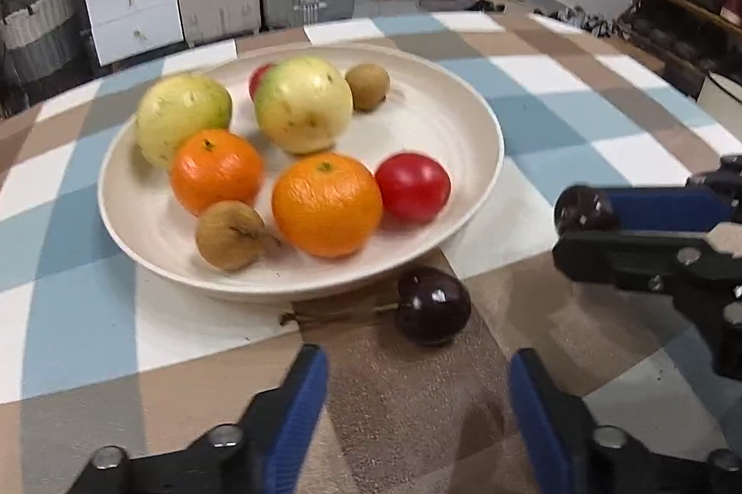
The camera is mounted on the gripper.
1. Measuring in pixels up from the bottom edge of the photo, is the small tan round fruit seen at (369, 82) at a greater height than the orange seen at (328, 202)? Format: JSON
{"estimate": "yes"}
2. Ranked by vertical place in the image, with rank 1 nearest the top edge, which of the small tan round fruit seen at (369, 82) or the red fruit seen at (415, 187) has the higher-numbered rank? Format: JSON
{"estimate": "the red fruit"}
3. If this were one lens of a stereo pair, which would show the smaller disparity between left and right images: the small tan round fruit seen at (369, 82) or the orange seen at (328, 202)? Format: JSON
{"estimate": "the small tan round fruit"}
